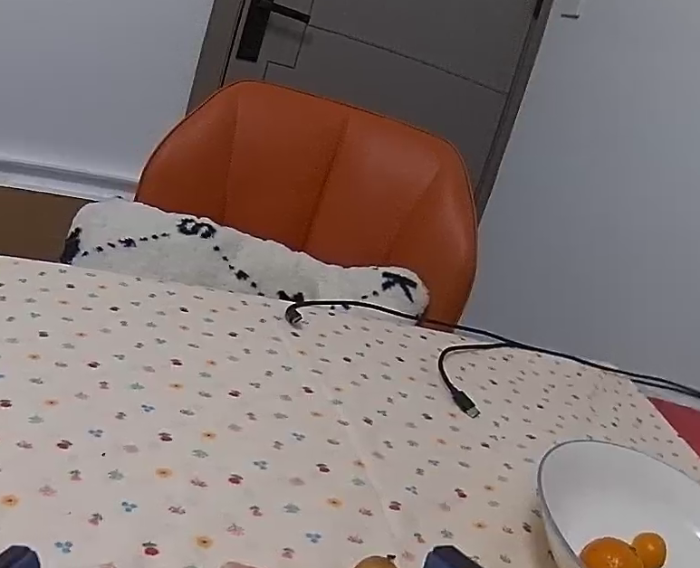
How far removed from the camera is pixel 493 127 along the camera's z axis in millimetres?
1861

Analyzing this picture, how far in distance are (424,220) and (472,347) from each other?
0.34 m

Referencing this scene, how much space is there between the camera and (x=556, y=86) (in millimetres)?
1704

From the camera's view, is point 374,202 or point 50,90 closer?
point 374,202

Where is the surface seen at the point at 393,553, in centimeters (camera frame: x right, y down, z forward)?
(2.4, 13.0, 31.1)

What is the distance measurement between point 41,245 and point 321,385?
1.29 meters

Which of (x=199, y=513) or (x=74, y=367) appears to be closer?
(x=199, y=513)

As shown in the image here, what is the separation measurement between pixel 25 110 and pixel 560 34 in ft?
4.60

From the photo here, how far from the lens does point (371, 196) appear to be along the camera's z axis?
0.96m

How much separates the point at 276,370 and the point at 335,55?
1379 mm

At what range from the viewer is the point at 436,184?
93.5 centimetres

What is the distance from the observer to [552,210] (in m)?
1.64

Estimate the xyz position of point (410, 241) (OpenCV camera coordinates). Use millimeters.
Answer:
(84, -59, 932)

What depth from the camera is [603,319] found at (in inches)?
55.23

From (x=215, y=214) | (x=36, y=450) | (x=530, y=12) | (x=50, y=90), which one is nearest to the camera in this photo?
(x=36, y=450)

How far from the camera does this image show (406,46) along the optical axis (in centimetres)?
171.1

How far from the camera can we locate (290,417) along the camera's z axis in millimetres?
399

